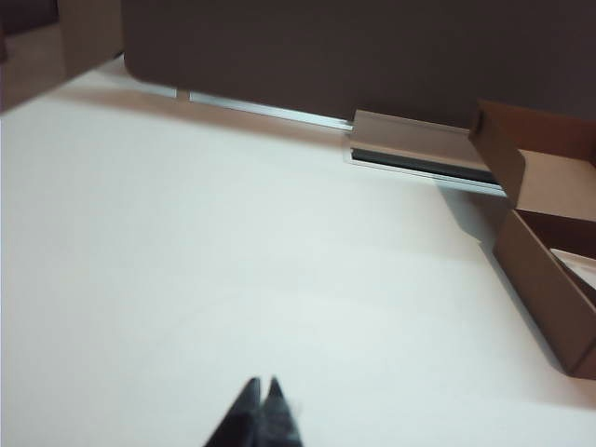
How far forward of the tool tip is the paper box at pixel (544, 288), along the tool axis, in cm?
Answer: Around 27.7 centimetres forward.
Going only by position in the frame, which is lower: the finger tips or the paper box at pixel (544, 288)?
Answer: In the frame, the finger tips appear lower than the paper box at pixel (544, 288).
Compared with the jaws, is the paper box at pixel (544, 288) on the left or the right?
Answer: Right, I think.
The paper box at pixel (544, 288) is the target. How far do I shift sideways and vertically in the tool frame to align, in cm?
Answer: You'd move 24.4 centimetres right and 18.1 centimetres down.
